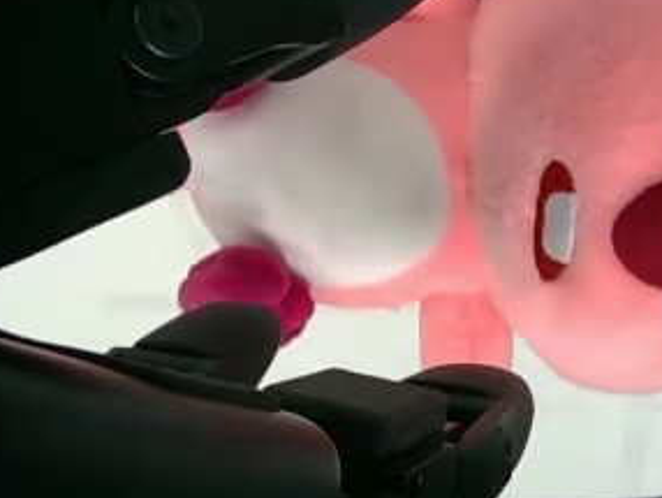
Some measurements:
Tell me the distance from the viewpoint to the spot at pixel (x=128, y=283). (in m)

approximately 0.375m

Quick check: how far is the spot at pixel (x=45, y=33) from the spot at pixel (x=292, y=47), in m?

approximately 0.029m

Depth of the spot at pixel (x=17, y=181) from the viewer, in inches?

approximately 3.2in

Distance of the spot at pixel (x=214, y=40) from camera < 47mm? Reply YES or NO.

NO

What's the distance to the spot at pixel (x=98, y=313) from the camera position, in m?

approximately 0.395m

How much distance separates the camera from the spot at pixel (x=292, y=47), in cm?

approximately 10.1cm

